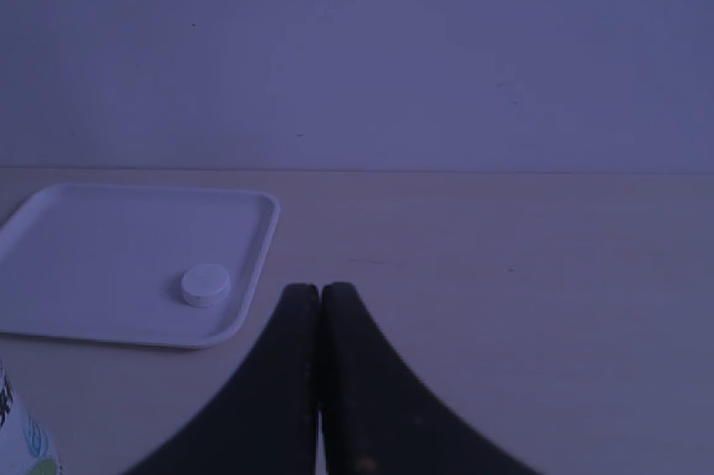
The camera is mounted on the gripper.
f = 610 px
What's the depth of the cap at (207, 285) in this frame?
50.3 cm

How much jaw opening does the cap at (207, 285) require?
4.2 cm

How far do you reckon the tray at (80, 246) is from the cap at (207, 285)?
14.9 cm

